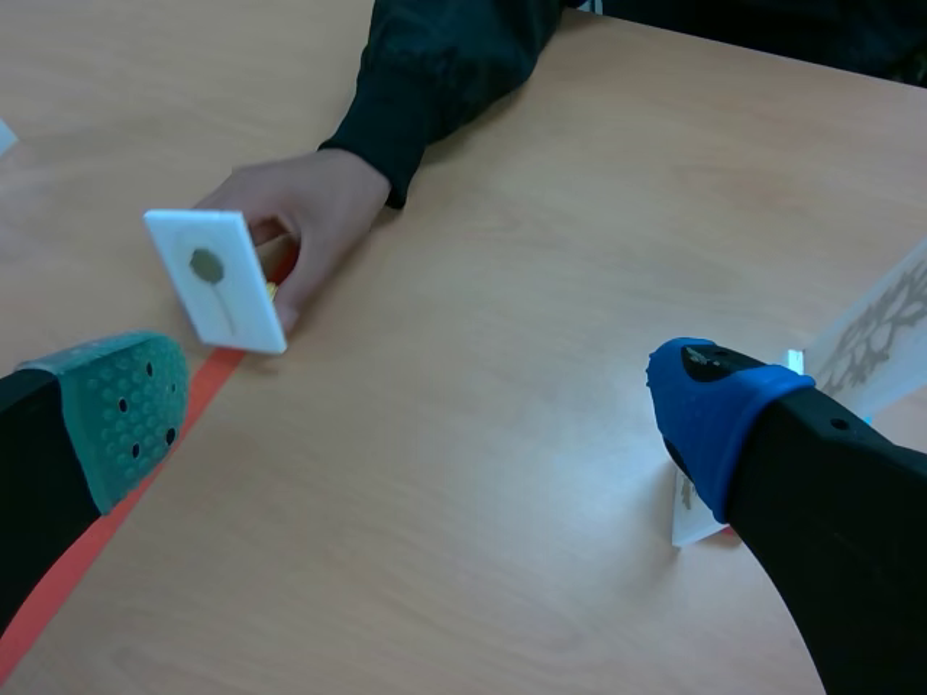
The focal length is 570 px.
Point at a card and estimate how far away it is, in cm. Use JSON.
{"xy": [207, 252], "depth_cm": 30.0}
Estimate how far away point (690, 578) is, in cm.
29.4
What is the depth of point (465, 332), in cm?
36.9
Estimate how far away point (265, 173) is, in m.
0.34
